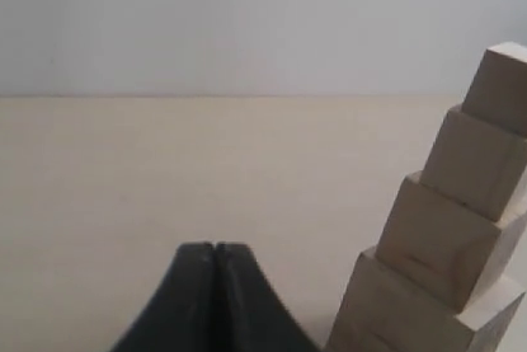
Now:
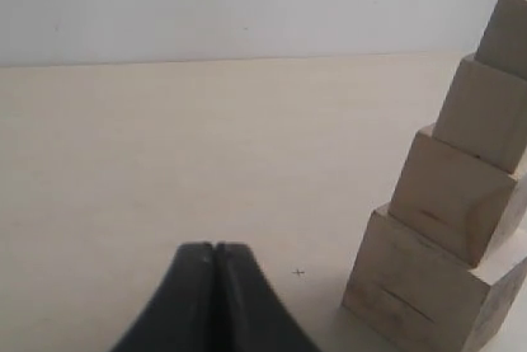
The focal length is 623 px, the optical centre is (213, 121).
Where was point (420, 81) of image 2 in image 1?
[410, 125]
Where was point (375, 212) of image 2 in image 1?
[362, 255]
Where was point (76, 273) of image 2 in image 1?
[67, 306]
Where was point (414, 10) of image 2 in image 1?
[405, 55]
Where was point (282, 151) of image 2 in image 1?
[273, 190]
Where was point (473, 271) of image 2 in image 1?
[458, 316]
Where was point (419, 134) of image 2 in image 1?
[406, 179]
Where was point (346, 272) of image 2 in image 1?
[332, 312]
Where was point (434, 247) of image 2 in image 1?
[421, 291]
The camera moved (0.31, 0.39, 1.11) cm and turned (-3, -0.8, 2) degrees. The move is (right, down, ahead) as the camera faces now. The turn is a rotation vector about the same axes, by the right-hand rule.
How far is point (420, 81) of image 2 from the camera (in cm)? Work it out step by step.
In image 1: (410, 125)
Lens distortion: small
Without the rotation = (410, 125) rotated by (3, 0.8, -2) degrees = (419, 85)
Parallax in y = 85 - 81 = 4 px, too small to triangulate
Depth by eye: about 83.4 cm
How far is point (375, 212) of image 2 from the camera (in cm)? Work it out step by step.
In image 1: (362, 255)
Lens distortion: small
Without the rotation = (362, 255) rotated by (3, 0.8, -2) degrees = (374, 216)
Parallax in y = 216 - 212 = 4 px, too small to triangulate
Depth by eye: about 39.5 cm
